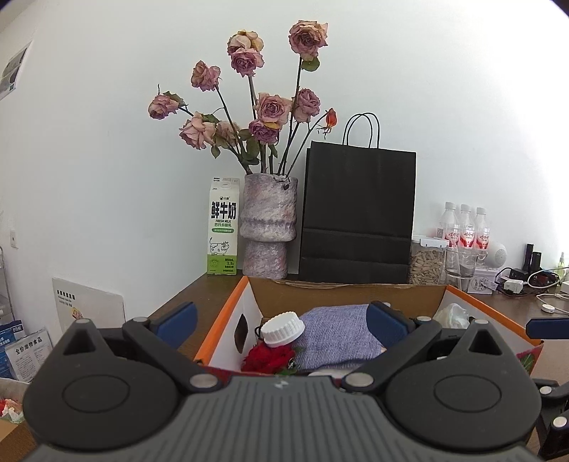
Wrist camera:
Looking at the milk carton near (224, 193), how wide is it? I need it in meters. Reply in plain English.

Width-wise, the milk carton near (224, 193) comes in at 0.068m.

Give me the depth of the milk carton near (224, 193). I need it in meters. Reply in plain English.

The distance from the camera to the milk carton near (224, 193) is 0.604m.

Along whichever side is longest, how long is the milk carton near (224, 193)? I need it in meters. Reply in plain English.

The longest visible dimension of the milk carton near (224, 193) is 0.232m.

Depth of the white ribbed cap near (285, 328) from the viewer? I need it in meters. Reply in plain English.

The z-distance from the camera to the white ribbed cap near (285, 328) is 0.227m.

